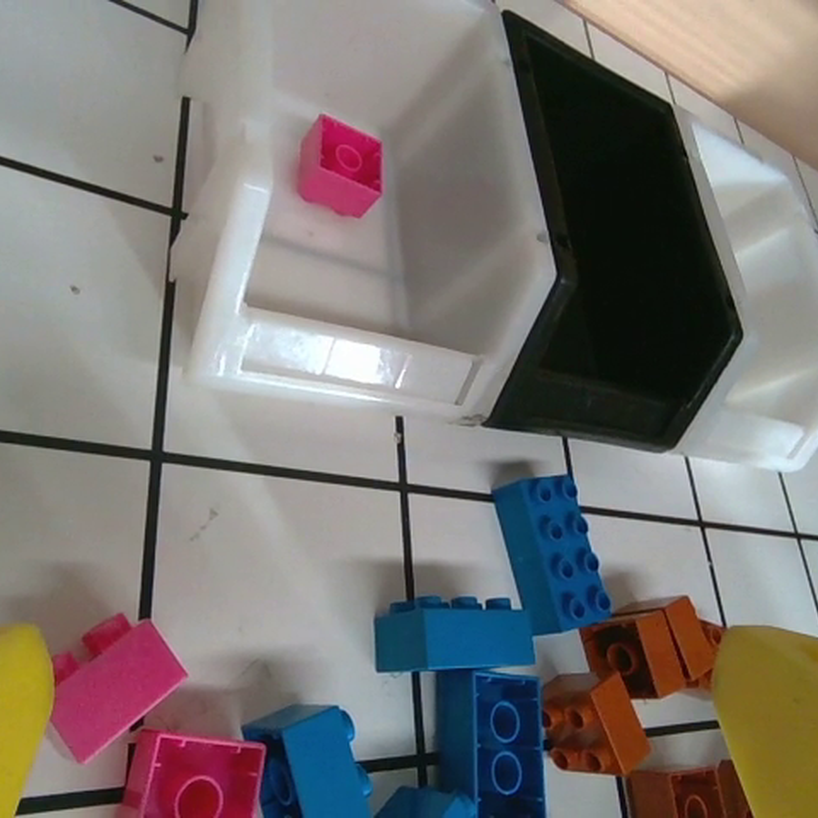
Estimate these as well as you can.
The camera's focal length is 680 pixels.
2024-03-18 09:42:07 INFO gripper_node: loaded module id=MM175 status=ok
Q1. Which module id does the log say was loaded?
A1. The log says module MM175 was loaded.

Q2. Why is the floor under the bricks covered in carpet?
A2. It isn't carpet; it's white tiles.

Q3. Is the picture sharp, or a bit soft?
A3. A bit soft, but clear enough.

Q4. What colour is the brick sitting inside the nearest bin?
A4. The brick inside that bin is pink.

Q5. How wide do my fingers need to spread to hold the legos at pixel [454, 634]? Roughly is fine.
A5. approximately 2 centimetres

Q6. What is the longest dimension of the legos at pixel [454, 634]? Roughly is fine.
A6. approximately 6 centimetres

